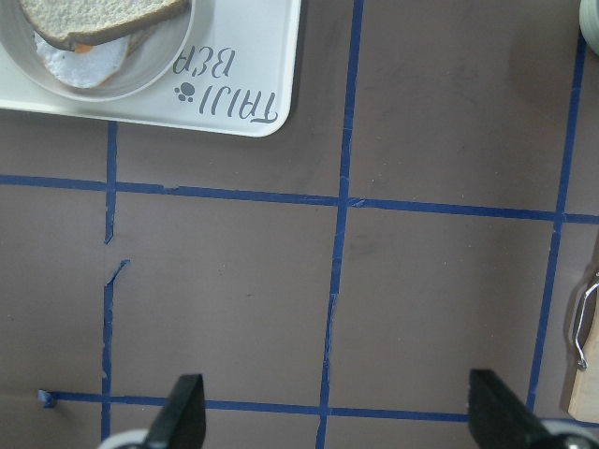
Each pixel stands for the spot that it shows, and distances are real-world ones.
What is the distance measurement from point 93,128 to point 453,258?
406 millimetres

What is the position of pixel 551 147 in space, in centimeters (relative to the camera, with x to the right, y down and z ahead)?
(26.7, -8.3, 46.4)

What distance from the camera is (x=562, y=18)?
0.447 meters

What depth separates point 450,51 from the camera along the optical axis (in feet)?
1.472

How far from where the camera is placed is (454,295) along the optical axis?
482 mm

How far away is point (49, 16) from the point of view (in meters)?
0.392

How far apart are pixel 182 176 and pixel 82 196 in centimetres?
10.5

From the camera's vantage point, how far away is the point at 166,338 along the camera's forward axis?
1.570 feet

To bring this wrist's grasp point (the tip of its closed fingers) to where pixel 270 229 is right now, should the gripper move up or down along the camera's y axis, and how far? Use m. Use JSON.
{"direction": "up", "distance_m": 0.052}

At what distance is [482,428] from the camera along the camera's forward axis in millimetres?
134

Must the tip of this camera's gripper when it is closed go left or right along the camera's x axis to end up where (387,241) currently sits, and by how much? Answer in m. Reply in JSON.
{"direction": "right", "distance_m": 0.082}

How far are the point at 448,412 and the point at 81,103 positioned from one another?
0.525 metres

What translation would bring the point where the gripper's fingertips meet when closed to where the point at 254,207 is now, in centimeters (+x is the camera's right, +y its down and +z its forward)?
(-6.2, -7.6, 30.4)

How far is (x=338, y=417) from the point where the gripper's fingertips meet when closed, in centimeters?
37.6

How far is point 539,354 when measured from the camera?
1.619ft

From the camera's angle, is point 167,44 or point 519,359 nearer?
point 167,44

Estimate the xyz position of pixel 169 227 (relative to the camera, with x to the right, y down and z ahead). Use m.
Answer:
(-0.140, 0.003, 0.462)

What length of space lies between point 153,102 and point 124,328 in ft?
0.802

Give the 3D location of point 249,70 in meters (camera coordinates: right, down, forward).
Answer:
(-0.053, -0.158, 0.446)

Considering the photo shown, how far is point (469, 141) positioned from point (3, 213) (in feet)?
1.630

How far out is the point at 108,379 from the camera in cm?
48.3

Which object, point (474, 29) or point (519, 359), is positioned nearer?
point (474, 29)

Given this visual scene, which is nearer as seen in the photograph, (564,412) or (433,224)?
(433,224)

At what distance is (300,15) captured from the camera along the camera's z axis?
44.0cm

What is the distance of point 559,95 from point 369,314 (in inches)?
12.13
